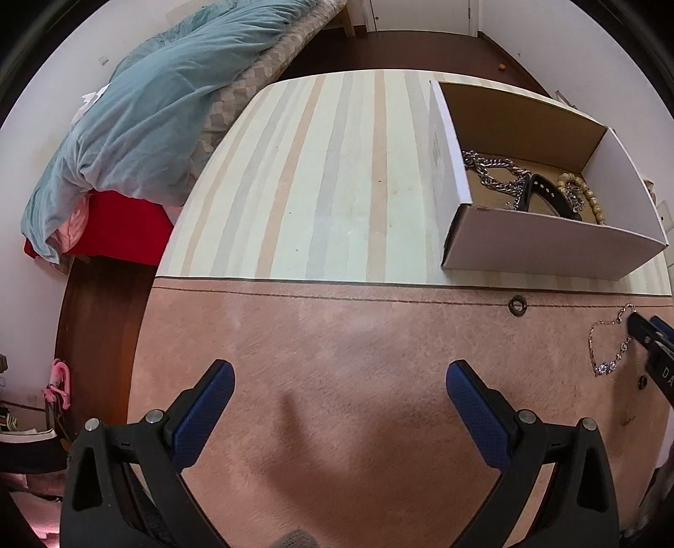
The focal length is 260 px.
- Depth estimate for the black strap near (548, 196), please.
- 15.0 cm
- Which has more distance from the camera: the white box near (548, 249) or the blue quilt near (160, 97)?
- The blue quilt
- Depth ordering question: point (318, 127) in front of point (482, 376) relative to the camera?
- No
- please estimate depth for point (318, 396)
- 15.0 cm
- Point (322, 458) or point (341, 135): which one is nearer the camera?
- Point (322, 458)
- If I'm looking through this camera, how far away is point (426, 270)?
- 16.3 cm
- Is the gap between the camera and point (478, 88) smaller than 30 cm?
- Yes
